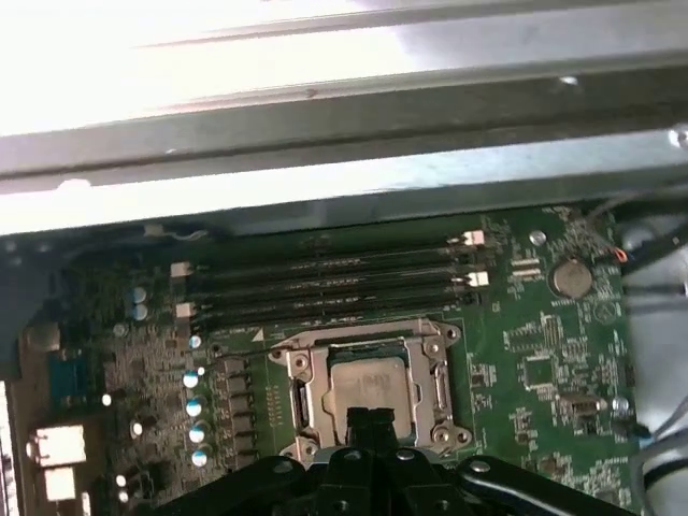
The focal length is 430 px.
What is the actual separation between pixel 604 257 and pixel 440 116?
0.644 feet

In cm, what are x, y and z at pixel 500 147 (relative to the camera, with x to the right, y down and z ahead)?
(3.0, -2.1, 7.9)

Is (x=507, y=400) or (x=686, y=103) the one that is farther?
(x=507, y=400)

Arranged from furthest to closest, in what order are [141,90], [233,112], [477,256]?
1. [141,90]
2. [477,256]
3. [233,112]

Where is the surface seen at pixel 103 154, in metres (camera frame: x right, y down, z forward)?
(-0.044, -0.020, 0.078)

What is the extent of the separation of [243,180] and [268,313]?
15.5cm

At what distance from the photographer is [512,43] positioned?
0.252 m

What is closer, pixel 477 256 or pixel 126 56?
pixel 477 256

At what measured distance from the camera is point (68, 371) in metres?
0.219

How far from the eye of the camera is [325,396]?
0.221 metres

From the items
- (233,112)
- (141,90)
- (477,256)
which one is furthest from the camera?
(141,90)

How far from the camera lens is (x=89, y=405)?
219mm

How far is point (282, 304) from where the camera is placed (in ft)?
0.743

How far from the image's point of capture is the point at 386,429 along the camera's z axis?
0.134m

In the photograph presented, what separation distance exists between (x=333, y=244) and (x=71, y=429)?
0.501 ft

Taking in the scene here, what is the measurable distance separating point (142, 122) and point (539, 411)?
234 mm

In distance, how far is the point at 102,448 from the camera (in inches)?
8.57

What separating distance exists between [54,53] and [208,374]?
0.211 m

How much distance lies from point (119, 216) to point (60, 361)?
0.603 ft

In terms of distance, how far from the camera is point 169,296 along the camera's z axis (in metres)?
0.226

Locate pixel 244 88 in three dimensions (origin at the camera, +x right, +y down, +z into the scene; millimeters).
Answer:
(-57, -103, 251)

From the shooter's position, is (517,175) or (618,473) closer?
(517,175)

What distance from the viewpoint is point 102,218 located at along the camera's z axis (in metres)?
0.079
